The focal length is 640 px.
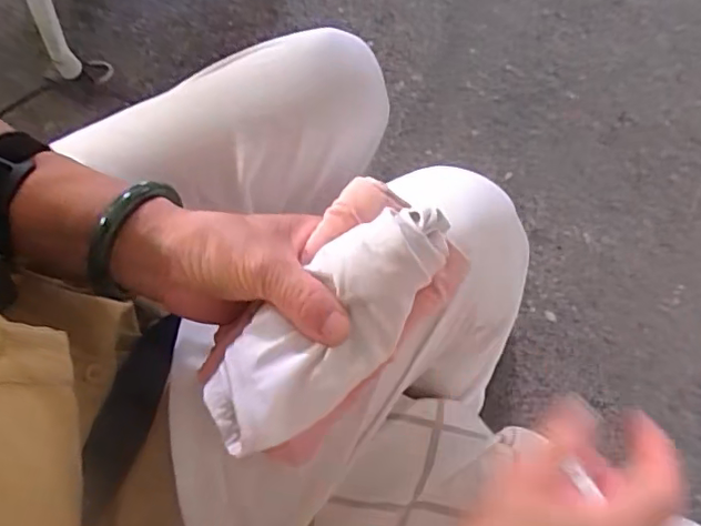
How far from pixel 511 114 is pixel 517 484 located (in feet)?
2.378

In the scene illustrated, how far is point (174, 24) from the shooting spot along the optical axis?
3.325ft

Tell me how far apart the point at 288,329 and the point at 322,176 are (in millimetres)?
176

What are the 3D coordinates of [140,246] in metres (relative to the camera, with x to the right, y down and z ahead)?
(-0.108, -0.008, 0.328)

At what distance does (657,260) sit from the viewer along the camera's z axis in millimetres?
875

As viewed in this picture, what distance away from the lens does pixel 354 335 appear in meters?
0.315

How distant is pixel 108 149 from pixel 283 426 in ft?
0.811

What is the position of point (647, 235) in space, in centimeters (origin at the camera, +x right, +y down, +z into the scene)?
(41.1, -3.8, 88.0)

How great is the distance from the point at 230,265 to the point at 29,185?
120 mm

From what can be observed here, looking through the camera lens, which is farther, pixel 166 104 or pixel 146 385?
pixel 166 104

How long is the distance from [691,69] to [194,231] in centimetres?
88.6

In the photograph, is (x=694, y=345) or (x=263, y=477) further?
(x=694, y=345)

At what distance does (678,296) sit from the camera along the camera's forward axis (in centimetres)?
86.1

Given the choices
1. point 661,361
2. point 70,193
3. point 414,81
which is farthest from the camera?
point 414,81

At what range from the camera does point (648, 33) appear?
954mm

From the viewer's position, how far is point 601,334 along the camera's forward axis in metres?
0.856

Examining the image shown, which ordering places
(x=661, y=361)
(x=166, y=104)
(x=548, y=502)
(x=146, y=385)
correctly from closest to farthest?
(x=548, y=502) < (x=146, y=385) < (x=166, y=104) < (x=661, y=361)

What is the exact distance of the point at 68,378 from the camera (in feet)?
0.927

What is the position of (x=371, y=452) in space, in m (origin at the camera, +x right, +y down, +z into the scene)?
(0.015, 0.134, 0.450)

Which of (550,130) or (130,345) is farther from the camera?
(550,130)

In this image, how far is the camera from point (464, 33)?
97.2cm

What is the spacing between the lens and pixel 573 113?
932mm

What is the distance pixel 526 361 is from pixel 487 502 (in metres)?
0.563
